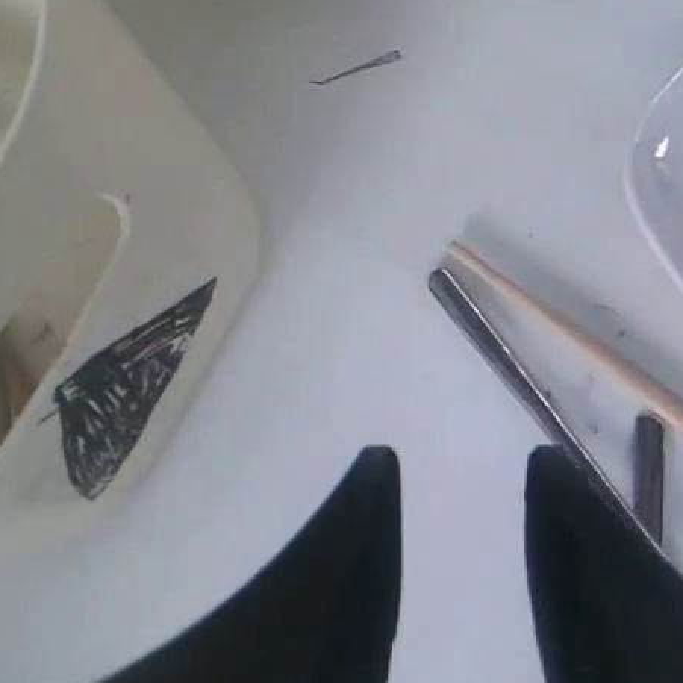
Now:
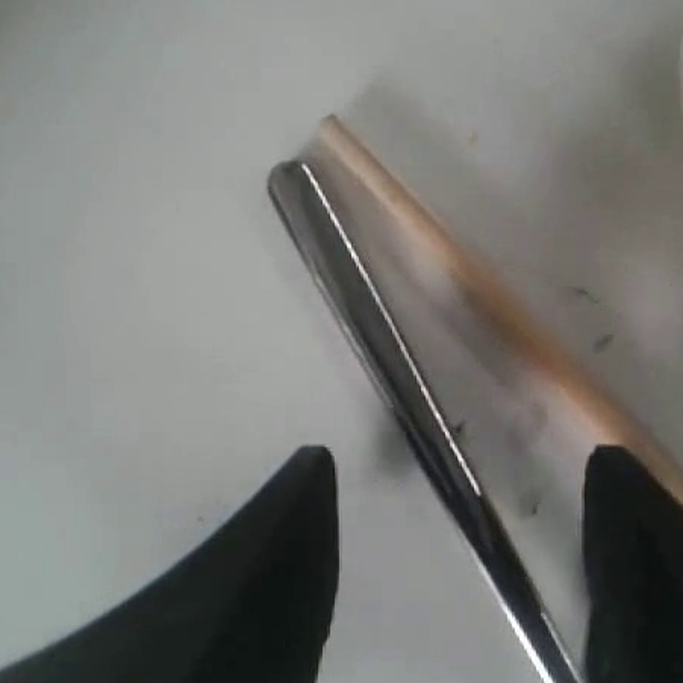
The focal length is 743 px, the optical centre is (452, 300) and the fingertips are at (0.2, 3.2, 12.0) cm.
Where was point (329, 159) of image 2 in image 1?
[457, 264]
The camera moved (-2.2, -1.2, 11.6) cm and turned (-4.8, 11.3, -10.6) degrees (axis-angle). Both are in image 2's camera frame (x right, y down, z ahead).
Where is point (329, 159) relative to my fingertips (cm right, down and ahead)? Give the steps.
In image 1: (457, 264)
Lens distortion: small
Corrected for the turn = (457, 264) rotated by (4.8, -11.3, 10.6) degrees = (322, 188)
Parallax in y = 188 - 159 = 29 px
Pixels from centre = 188 - 300 = -112 px
Depth = (focal length * move down - pixels from centre * move ahead) / parallax = (743 * (-1.2) - (-112) * 11.6) / 29 = (-891.6 - (-1299.2)) / 29 = 407.6 / 29 = 14.1 cm
Right of the camera = (x - centre x) * depth / focal length = (329 - 452) * 14.1 / 743 = -2.3 cm
Down from the camera = (y - centre y) * depth / focal length = (159 - 300) * 14.1 / 743 = -2.7 cm
Offset = (right, down, depth) - fingertips = (-2.3, -2.7, 14.1) - (0.2, 3.2, 12.0) = (-2.5, -5.9, 2.1) cm
Between the fingers? no
